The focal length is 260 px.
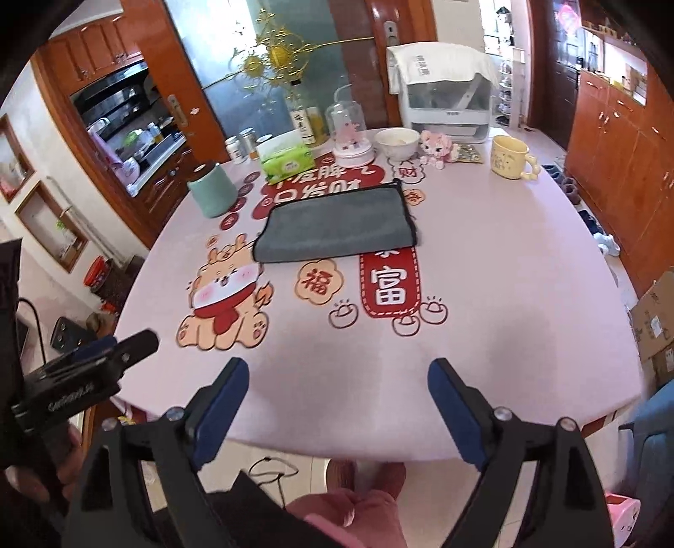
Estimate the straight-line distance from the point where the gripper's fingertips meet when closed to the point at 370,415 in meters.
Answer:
0.21

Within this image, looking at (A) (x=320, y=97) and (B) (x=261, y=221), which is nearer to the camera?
(B) (x=261, y=221)

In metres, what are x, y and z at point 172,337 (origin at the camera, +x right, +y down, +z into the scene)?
(-0.331, 0.095, 0.432)

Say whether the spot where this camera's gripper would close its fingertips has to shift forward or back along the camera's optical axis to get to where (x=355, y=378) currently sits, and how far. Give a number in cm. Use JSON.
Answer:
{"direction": "forward", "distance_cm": 19.6}

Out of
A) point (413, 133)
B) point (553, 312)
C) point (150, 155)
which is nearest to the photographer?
point (553, 312)

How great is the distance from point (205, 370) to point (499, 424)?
426 millimetres

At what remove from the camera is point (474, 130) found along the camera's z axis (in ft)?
1.81

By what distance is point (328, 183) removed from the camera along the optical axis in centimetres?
58.6

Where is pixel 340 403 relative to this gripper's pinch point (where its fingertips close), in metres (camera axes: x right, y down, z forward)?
(0.002, 0.111, 0.182)

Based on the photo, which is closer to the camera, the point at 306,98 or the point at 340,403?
the point at 340,403

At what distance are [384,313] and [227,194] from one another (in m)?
0.51

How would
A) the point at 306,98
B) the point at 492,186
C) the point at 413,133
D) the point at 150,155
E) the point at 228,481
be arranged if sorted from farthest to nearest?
the point at 150,155 > the point at 228,481 > the point at 306,98 > the point at 413,133 > the point at 492,186

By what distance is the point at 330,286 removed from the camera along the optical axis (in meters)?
0.41

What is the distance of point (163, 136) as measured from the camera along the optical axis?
4.725 ft

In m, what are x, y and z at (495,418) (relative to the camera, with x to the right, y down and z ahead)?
(0.054, 0.045, 0.069)

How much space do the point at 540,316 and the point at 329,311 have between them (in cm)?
33.4

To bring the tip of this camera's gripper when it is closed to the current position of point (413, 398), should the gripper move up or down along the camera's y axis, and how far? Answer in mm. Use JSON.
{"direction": "down", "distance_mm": 100}

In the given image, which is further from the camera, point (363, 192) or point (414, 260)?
point (363, 192)

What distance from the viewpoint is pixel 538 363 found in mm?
268

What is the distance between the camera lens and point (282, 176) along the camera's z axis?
24.84 inches

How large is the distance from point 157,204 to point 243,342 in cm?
155.7

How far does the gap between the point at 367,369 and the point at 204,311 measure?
0.33m

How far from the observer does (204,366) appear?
382 millimetres

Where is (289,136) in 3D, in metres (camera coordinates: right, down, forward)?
(-0.131, -0.411, 0.597)

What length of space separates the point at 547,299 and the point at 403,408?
0.29 metres

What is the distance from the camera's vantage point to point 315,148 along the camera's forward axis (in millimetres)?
725

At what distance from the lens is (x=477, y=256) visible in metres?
0.39
